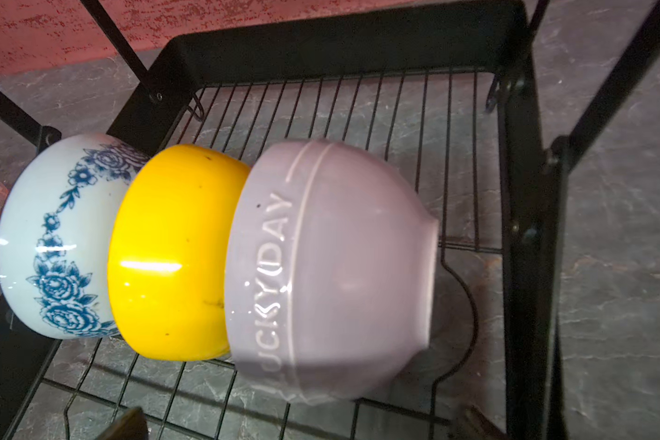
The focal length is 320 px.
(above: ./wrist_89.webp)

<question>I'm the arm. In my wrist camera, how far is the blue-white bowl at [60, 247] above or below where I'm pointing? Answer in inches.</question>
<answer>1 inch up</answer>
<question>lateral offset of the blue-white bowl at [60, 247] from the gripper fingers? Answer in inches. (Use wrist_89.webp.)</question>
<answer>4 inches left</answer>
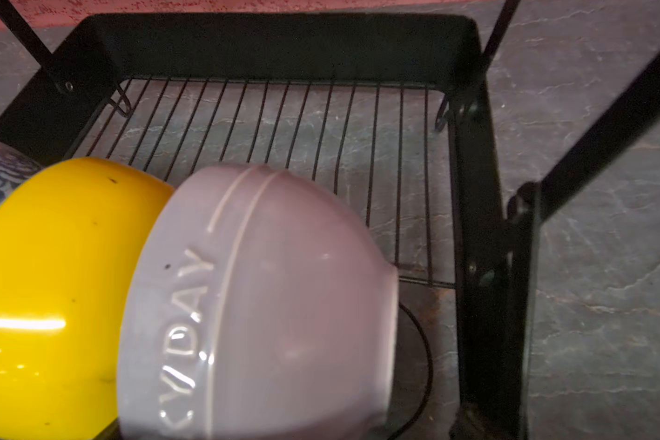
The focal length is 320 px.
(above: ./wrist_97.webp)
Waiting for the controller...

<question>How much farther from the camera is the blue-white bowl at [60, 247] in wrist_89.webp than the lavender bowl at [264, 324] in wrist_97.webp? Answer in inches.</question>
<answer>3 inches</answer>
